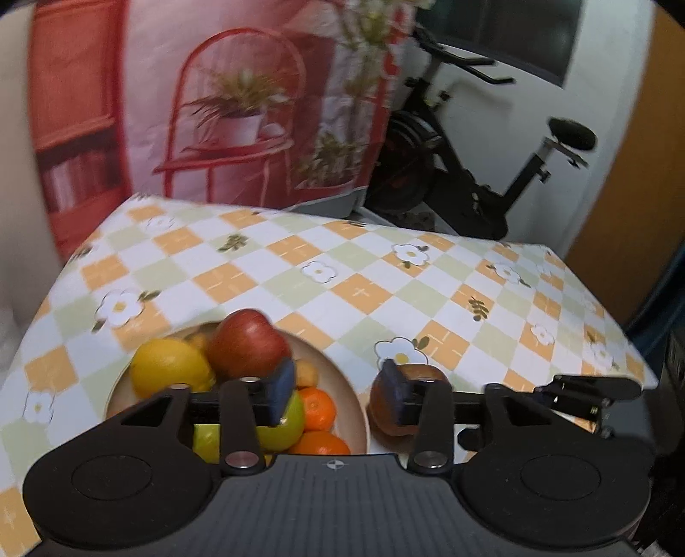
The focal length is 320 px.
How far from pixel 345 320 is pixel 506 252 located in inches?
15.56

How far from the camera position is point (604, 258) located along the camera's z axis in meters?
0.704

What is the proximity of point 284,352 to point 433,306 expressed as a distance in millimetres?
220

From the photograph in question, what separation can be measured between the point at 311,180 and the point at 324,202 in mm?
152

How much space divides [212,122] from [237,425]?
795mm

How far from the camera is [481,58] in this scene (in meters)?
0.775

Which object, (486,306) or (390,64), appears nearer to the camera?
(486,306)

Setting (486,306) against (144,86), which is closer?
(486,306)

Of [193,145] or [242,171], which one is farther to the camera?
[242,171]

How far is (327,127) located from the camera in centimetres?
99.3

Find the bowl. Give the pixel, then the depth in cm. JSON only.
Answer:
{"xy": [343, 386], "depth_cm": 24.2}

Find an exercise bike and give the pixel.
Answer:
(471, 172)

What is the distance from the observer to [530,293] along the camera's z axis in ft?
1.469

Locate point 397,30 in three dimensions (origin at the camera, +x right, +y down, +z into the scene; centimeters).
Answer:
(22.8, -97.5, 89.6)

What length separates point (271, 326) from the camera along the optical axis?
0.752 ft

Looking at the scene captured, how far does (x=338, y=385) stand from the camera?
0.802 ft

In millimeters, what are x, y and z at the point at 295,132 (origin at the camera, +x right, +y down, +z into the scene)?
(-128, -487, 902)

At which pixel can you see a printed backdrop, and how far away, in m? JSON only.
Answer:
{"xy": [240, 107], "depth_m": 0.702}

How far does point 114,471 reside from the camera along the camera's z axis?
0.046 meters

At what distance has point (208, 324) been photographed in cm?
25.4

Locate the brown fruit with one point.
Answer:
(381, 403)
